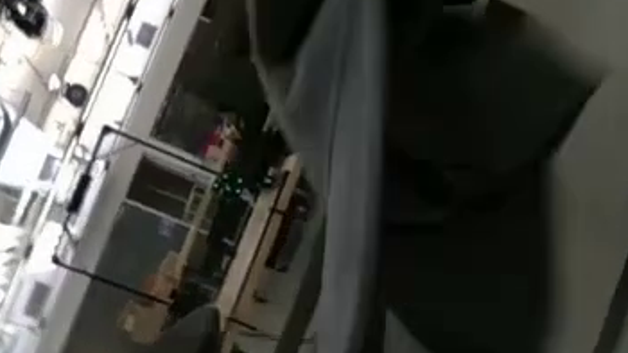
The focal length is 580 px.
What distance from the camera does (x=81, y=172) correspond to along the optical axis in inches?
159.96

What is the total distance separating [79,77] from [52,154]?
1.935 feet

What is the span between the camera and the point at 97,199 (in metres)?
4.069

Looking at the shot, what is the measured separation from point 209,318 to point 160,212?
4182mm

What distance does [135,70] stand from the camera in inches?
164.56

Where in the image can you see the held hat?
(386, 171)

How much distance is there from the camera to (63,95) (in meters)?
4.067

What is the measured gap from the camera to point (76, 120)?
13.374ft

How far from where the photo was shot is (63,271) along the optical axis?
4.032m

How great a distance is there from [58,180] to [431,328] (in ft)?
14.318

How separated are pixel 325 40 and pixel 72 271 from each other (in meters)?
4.298

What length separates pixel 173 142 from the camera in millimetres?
4141

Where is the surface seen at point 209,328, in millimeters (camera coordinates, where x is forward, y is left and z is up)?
(90, 17, -24)

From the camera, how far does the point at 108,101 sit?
162.67 inches

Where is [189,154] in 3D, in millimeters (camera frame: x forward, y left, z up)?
(4152, 905, 153)
